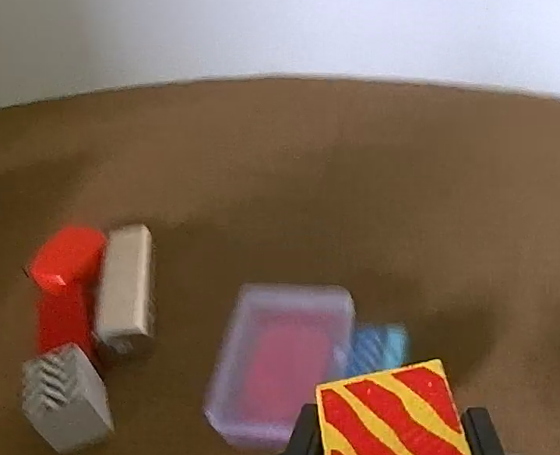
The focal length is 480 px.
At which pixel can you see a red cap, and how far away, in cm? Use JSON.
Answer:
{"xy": [68, 256], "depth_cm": 27.1}

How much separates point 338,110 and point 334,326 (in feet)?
0.896

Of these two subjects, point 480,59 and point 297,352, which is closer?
point 297,352

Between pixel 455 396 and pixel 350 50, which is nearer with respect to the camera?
pixel 455 396

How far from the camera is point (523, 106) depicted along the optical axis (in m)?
0.412

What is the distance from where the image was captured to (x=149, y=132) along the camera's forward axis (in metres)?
0.446

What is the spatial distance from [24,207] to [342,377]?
0.326 metres

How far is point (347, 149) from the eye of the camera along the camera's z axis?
36.4 cm

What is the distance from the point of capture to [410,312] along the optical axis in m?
0.222

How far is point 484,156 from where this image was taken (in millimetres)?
336

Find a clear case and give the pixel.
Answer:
[285, 364]

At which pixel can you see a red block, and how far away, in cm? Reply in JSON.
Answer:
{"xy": [63, 315], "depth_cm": 23.1}

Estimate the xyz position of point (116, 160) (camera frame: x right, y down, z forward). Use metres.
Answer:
(-0.147, -0.062, 0.407)

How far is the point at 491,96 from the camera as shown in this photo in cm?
43.2

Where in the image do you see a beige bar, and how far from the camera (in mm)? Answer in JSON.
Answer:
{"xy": [127, 290], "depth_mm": 235}

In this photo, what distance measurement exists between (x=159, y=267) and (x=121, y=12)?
0.396m

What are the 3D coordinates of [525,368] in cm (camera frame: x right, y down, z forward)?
(10.7, 6.2, 18.5)

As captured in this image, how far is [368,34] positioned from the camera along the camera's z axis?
466mm

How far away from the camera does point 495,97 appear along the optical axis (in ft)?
1.414

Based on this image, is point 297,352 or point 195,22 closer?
point 297,352

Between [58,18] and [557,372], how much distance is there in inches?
25.76

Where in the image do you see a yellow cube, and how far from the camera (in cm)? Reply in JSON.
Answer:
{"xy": [394, 444], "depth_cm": 8.9}

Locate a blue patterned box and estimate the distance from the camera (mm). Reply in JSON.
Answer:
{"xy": [379, 347], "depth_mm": 176}
